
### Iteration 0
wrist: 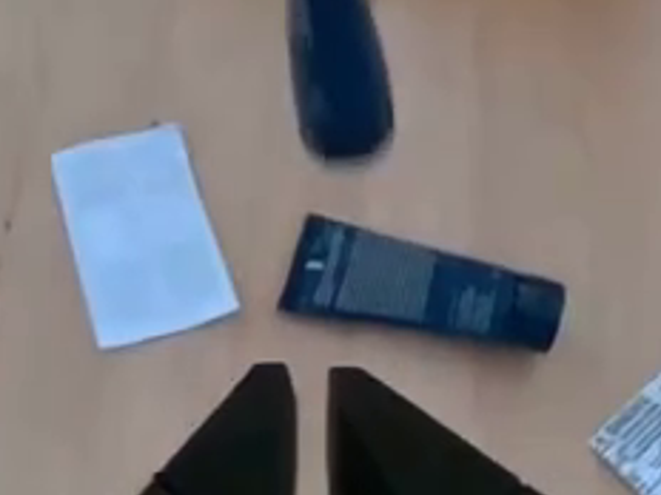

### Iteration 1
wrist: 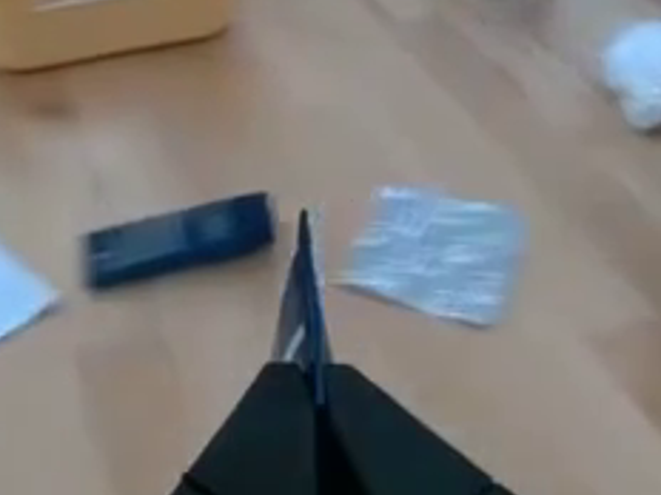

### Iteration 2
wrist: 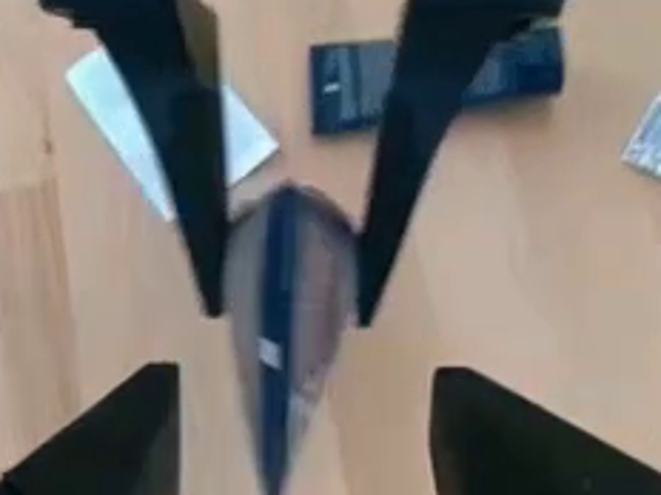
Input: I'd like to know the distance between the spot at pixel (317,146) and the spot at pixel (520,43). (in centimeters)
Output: 9.1
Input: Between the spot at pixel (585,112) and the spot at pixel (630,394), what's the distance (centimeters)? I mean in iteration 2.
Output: 11.9
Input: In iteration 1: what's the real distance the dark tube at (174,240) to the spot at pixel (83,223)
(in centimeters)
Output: 6.6
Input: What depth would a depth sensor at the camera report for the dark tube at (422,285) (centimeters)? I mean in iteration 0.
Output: 35.6
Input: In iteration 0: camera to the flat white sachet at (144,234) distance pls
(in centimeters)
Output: 36.6
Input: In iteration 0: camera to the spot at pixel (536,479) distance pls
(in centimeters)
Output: 34.9
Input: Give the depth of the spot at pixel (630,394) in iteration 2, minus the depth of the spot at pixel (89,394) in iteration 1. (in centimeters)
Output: -5.9
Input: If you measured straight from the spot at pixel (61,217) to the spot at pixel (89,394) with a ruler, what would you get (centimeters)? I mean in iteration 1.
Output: 13.0
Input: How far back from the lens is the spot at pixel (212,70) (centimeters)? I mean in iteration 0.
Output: 40.7
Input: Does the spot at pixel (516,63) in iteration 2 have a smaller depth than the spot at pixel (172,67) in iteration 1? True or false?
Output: true
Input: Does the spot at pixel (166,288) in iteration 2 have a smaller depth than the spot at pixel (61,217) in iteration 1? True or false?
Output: true
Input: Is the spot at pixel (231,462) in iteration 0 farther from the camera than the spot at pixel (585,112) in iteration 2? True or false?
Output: false
